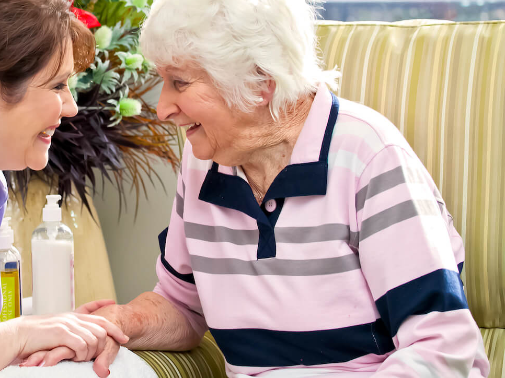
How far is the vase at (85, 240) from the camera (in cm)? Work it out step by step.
Edges: (9, 192), (114, 300)
Physical size ≈ 20.5 cm
Size in pixels = √((114 − 9)² + (300 − 192)²) = 151 px
Focal length ≈ 2160 px
Distance from the camera = focal length × physical size / size in pixels = 2160 × 20.5 / 151 = 293.2 cm
